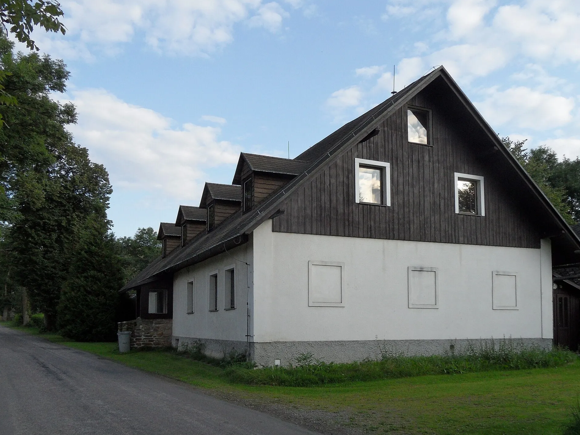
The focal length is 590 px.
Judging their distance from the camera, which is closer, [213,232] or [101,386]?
[101,386]

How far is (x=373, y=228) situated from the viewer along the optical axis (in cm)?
1819

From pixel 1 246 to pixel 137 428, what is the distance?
44736 mm

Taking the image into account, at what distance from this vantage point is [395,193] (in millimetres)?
18651

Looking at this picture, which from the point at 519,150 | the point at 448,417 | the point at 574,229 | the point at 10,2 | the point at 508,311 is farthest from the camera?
the point at 519,150

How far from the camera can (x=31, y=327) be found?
5896 centimetres

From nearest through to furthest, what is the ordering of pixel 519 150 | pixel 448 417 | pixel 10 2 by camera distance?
pixel 10 2, pixel 448 417, pixel 519 150

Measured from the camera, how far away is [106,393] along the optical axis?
12.7 m

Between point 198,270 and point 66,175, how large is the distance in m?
24.1

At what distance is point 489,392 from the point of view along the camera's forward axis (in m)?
12.3

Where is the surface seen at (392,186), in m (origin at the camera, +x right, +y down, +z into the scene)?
(3.25, -0.99, 18.62)

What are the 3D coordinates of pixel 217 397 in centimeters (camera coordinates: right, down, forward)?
(-152, 379, 1245)

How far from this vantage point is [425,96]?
64.5 ft

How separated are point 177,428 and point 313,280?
8699mm

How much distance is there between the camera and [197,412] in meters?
10.3

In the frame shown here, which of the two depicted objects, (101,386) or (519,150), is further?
(519,150)

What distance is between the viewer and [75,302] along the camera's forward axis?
34.9m

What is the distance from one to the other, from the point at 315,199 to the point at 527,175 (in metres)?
7.53

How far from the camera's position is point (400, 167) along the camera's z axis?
1885 centimetres

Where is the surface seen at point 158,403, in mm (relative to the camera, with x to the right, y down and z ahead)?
(-2504, 3548, 11277)

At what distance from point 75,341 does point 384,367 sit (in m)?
24.8

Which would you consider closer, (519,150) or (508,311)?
(508,311)

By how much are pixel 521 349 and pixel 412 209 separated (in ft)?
19.7
